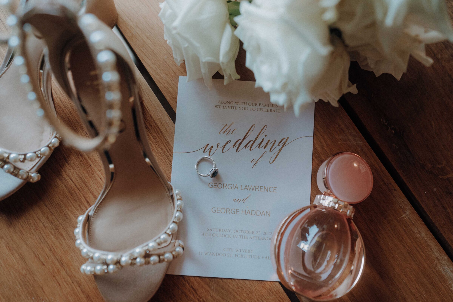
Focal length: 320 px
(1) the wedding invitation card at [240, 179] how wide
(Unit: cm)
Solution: 12.4 centimetres
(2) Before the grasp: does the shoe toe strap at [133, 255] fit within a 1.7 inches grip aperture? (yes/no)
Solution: no
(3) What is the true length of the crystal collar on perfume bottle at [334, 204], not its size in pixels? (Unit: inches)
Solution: 1.3 inches
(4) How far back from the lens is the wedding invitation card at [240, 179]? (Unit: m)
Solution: 0.289 metres
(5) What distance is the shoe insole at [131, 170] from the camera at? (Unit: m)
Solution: 0.266 metres
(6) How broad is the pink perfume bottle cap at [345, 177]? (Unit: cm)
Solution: 4.6 centimetres
